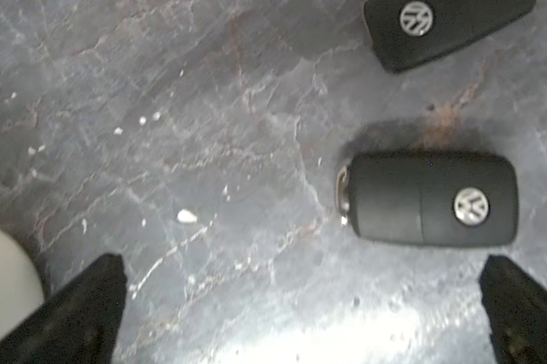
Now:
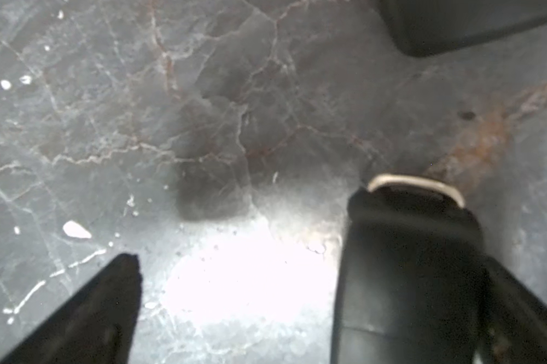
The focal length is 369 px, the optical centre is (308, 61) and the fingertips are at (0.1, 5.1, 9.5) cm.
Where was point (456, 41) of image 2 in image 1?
[415, 63]
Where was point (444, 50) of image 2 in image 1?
[409, 68]
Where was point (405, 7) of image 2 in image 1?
[386, 48]
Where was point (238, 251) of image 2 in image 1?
[297, 216]
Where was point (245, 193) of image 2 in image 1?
[301, 175]
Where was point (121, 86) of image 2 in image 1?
[219, 113]
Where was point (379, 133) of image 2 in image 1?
[381, 125]
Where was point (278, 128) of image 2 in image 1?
[320, 129]
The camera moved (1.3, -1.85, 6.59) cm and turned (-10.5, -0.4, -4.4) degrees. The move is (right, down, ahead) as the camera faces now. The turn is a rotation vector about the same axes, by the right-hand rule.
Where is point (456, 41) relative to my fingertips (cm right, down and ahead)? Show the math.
Match in image 1: (415, 63)
Lens distortion: small
With the camera's turn undone = (415, 63) rotated by (10.5, 0.4, 4.4) degrees = (421, 3)
Disparity in y = 3 − 41 = -38 px
Pixels from centre = 3 − 61 = -58 px
Depth = (focal length × move down − pixels from centre × move ahead) / disparity = (369 × (-1.85) − (-58) × 6.59) / (-38) = (-682.65 − (-382.22)) / (-38) = -300.43 / (-38) = 7.9 cm
Right of the camera = (x − centre x) × depth / focal length = (456 − 308) × 7.9 / 369 = 3.2 cm
Down from the camera = (y − centre y) × depth / focal length = (41 − 61) × 7.9 / 369 = -0.4 cm
From the fingertips = (right, down, depth) − fingertips = (3.2, -0.4, 7.9) − (0.1, 5.1, 9.5) = (3.1, -5.5, -1.6) cm
Between the fingers? no
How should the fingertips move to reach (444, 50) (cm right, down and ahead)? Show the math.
Match in image 1: (409, 68)
Lens distortion: small
With the camera's turn undone = (409, 68) rotated by (10.5, 0.4, 4.4) degrees = (415, 8)
Disparity in y = 8 − 50 = -42 px
Pixels from centre = 8 − 61 = -53 px
Depth = (focal length × move down − pixels from centre × move ahead) / disparity = (369 × (-1.85) − (-53) × 6.59) / (-42) = (-682.65 − (-349.27)) / (-42) = -333.38 / (-42) = 7.9 cm
Right of the camera = (x − centre x) × depth / focal length = (444 − 308) × 7.9 / 369 = 2.9 cm
Down from the camera = (y − centre y) × depth / focal length = (50 − 61) × 7.9 / 369 = -0.2 cm
From the fingertips = (right, down, depth) − fingertips = (2.9, -0.2, 7.9) − (0.1, 5.1, 9.5) = (2.8, -5.3, -1.6) cm
Between the fingers? no
